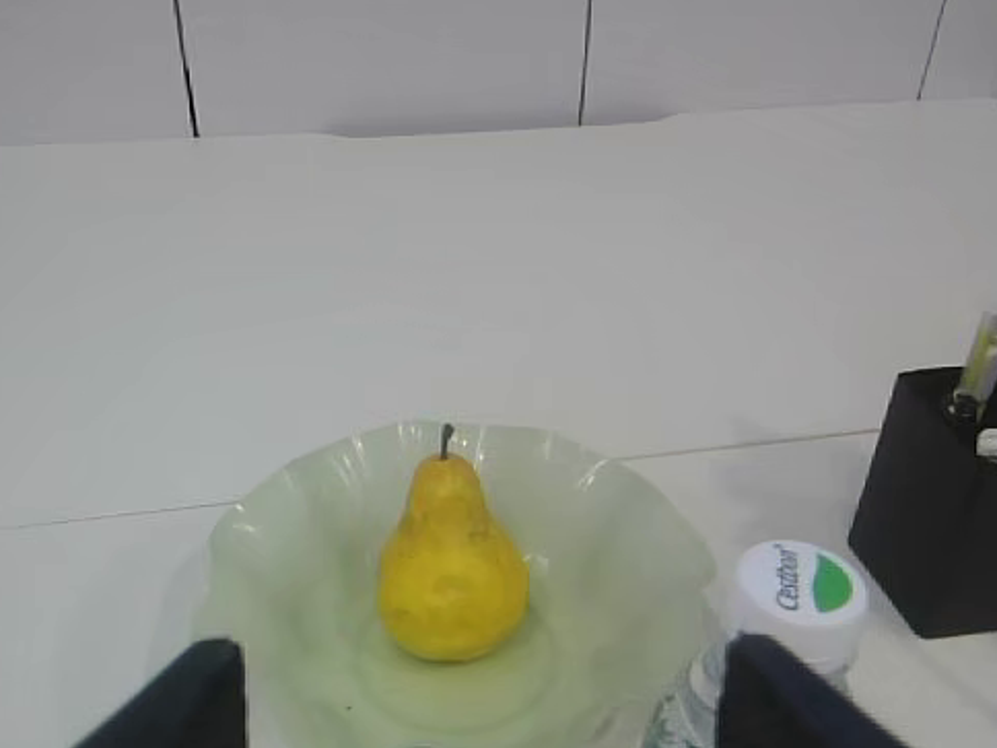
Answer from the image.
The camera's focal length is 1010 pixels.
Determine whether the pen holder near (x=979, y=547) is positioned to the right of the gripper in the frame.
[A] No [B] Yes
B
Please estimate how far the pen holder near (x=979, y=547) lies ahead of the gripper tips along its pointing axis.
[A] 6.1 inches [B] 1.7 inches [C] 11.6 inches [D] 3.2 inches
C
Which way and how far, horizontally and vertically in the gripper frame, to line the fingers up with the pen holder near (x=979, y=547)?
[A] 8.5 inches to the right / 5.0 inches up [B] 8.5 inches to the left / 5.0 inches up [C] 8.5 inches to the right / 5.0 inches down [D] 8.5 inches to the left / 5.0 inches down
C
